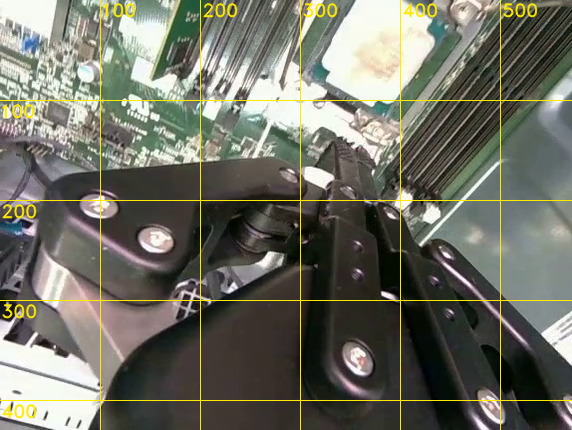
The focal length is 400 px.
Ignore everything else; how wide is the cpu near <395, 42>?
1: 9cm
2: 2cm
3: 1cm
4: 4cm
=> 4: 4cm
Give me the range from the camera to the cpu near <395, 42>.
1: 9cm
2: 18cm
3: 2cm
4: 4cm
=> 2: 18cm
